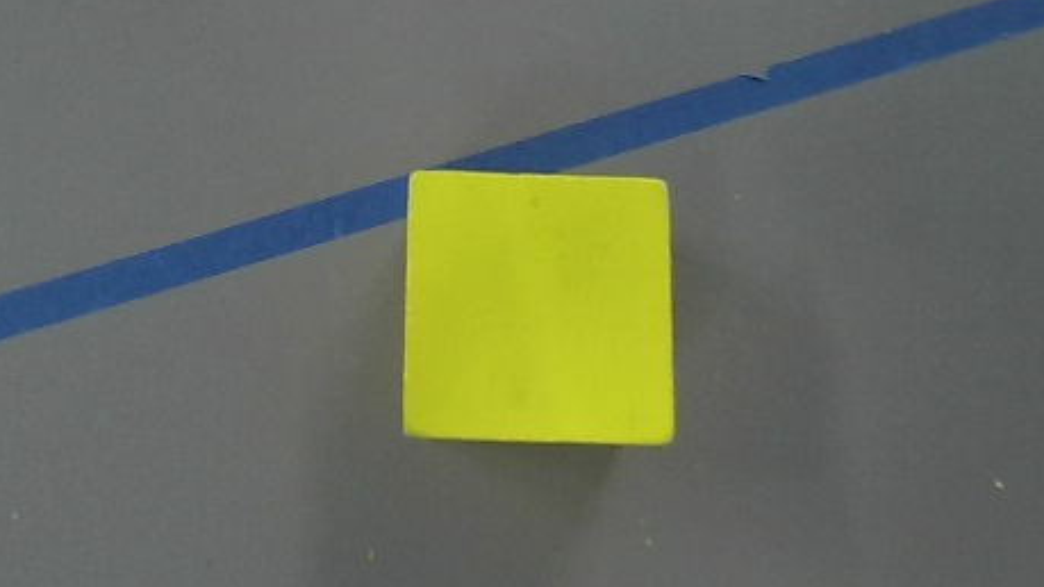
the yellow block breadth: 4.8 cm
